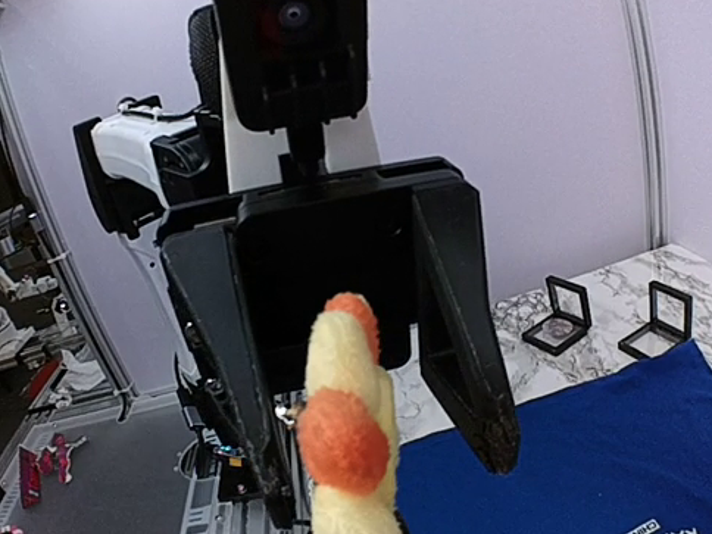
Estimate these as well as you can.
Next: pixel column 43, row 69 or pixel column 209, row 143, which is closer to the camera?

pixel column 209, row 143

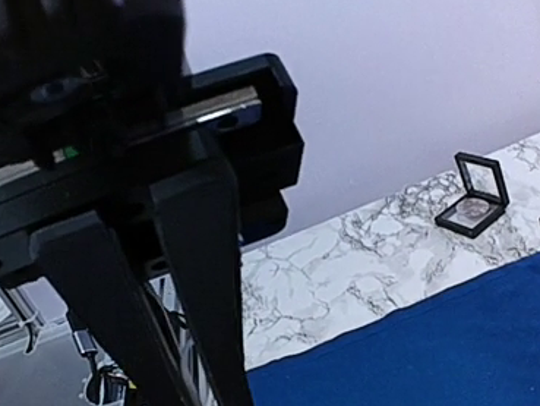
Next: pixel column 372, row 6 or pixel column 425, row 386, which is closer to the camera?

pixel column 425, row 386

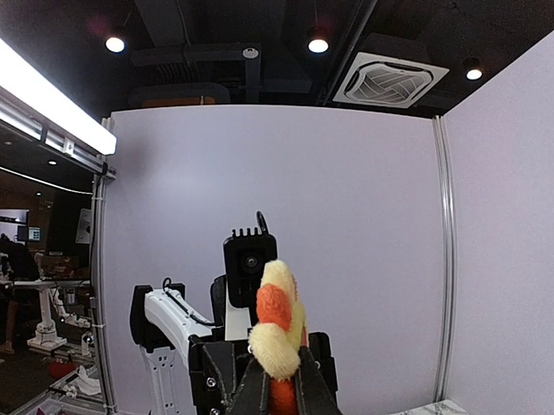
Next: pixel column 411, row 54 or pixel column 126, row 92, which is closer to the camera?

pixel column 411, row 54

